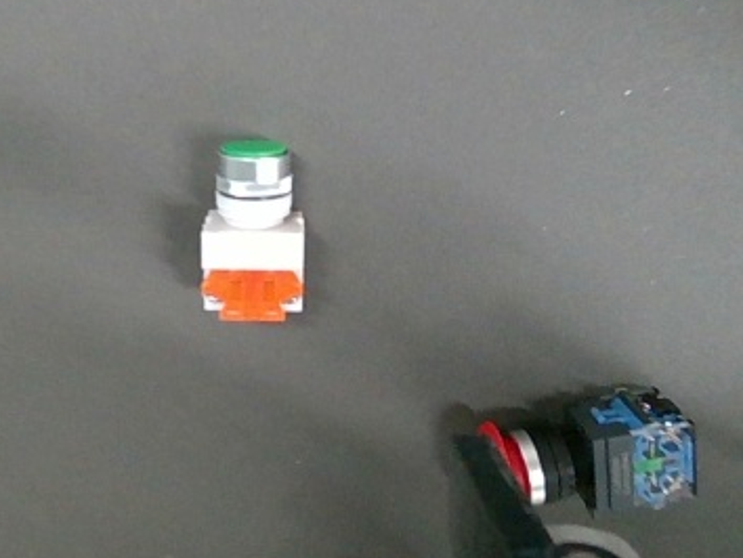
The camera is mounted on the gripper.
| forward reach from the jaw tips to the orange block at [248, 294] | 13.2 centimeters |
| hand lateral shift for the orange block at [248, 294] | right by 0.4 centimeters |
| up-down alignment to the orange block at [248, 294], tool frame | up by 1.0 centimeters |
